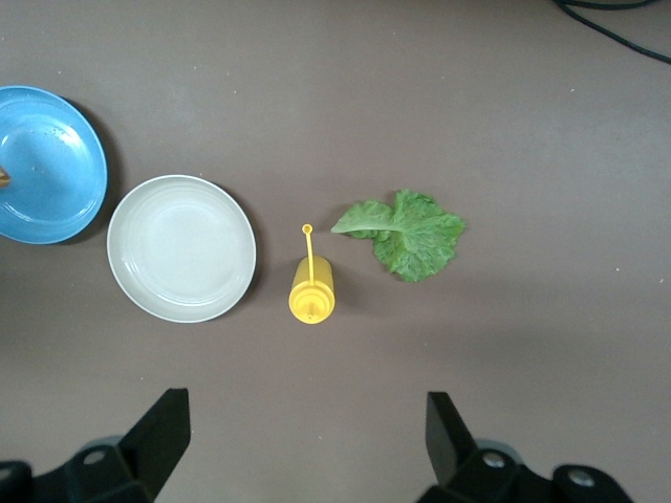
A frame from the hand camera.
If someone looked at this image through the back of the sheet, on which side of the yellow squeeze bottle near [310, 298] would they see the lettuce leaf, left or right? Left.
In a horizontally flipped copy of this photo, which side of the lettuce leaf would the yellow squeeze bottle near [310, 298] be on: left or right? Right.
